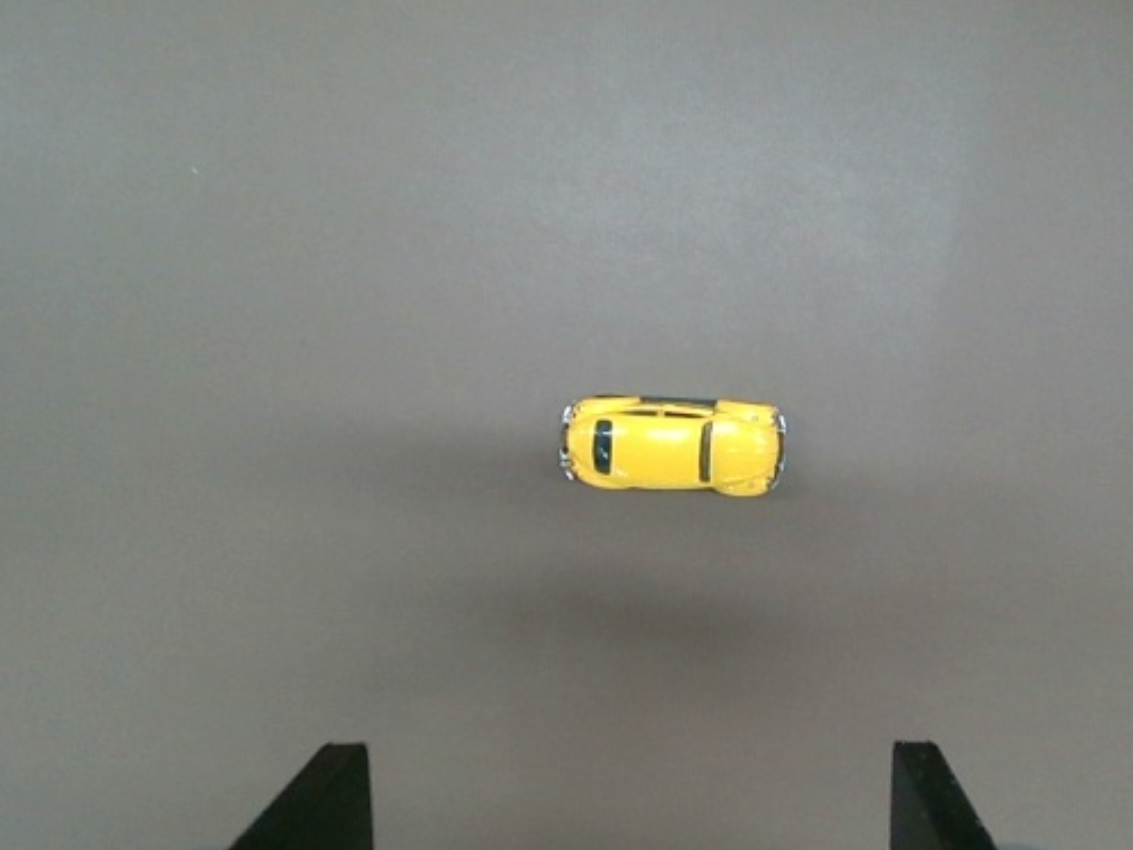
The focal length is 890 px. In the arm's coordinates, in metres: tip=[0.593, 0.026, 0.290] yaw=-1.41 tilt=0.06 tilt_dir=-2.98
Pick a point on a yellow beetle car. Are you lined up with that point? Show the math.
Yellow beetle car: pixel (620, 439)
Where the gripper would land: (668, 474)
Error right in the picture ≈ -0.022 m
Error up in the picture ≈ 0.018 m
Picture right, in the arm's axes = (cos(yaw), sin(yaw)) = (cos(-1.41), sin(-1.41)) = (0.160, -0.987)
Picture up, in the arm's axes = (-sin(yaw), cos(yaw)) = (0.987, 0.160)
Move = error right × picture right + error up × picture up = -0.022 × (0.160, -0.987) + 0.018 × (0.987, 0.160) = (0.014, 0.025) m
Target = tip + move = (0.593, 0.026) + (0.014, 0.025) = (0.607, 0.051) m
Distance to move = √(0.014² + 0.025²) = 0.029 m
Lined up (within 0.02 m)? 0.029 ≥ 0.02, so no
